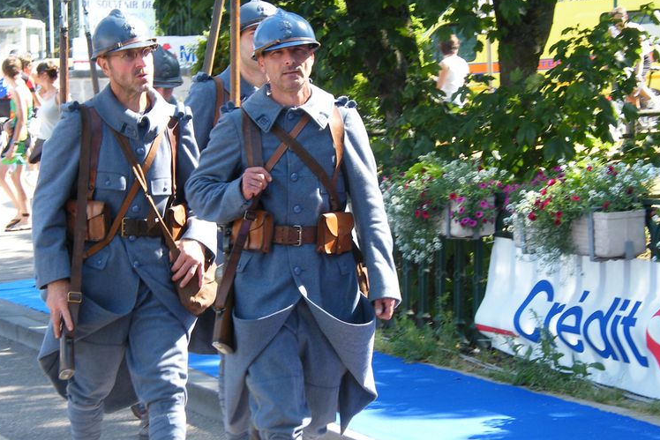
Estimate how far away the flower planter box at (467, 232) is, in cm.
769.5
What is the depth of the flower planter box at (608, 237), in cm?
656.6
